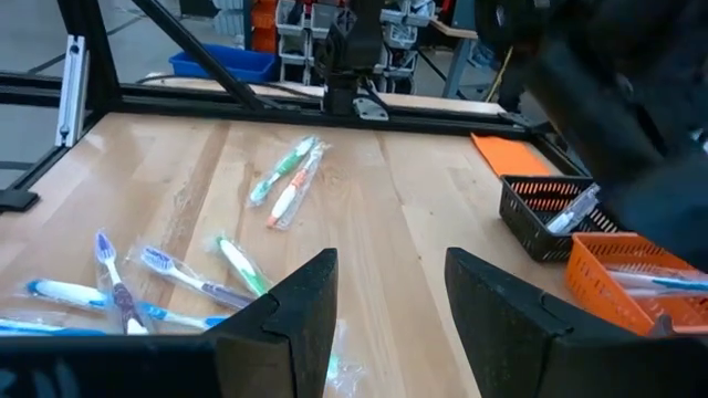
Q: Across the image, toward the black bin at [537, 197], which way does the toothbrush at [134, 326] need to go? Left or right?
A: right
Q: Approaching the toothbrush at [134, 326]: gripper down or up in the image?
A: down
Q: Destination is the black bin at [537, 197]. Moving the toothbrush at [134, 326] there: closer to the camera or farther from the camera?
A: farther
